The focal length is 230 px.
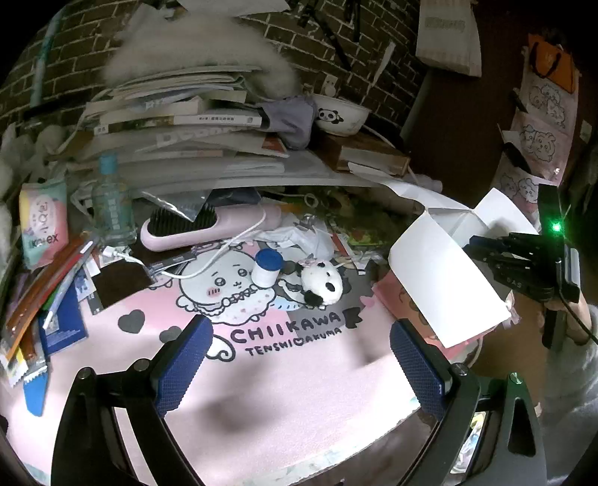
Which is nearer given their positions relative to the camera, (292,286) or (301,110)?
(292,286)

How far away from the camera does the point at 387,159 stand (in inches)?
14.38

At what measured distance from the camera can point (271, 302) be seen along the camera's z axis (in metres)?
0.24

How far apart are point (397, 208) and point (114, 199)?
0.50m

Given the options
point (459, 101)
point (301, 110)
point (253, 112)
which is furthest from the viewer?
point (459, 101)

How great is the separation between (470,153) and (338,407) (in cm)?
71.7

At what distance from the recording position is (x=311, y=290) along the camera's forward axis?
0.25 m

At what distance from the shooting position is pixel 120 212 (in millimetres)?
205

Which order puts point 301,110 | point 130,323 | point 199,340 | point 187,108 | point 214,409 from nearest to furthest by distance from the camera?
point 199,340
point 214,409
point 130,323
point 187,108
point 301,110

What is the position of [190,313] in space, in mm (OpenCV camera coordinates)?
(-104, 57, 200)

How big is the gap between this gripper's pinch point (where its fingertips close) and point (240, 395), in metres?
0.10

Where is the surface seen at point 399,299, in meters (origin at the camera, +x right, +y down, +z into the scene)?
(0.132, 0.058, 0.276)

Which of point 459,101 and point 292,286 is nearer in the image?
point 292,286

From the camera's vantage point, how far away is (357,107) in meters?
0.31

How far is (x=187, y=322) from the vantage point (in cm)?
19.1

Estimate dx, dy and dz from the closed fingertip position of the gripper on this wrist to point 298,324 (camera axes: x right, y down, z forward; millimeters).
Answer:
(0, 38, 103)

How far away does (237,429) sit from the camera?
13.6 centimetres

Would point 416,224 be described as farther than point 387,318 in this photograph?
No

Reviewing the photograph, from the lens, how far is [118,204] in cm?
19.9

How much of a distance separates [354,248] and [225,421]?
0.989 feet

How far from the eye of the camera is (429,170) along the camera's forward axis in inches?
24.99

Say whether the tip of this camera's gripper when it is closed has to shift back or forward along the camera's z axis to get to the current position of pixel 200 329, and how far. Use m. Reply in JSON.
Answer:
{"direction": "back", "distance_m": 0.032}

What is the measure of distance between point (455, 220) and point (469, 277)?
0.15 metres

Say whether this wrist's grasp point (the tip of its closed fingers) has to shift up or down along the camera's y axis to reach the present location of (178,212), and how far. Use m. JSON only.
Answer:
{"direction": "up", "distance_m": 0.081}

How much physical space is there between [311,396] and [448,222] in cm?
28.3

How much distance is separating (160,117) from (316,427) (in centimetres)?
39.6

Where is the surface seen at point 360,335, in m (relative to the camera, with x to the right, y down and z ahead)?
(0.070, 0.091, 0.245)
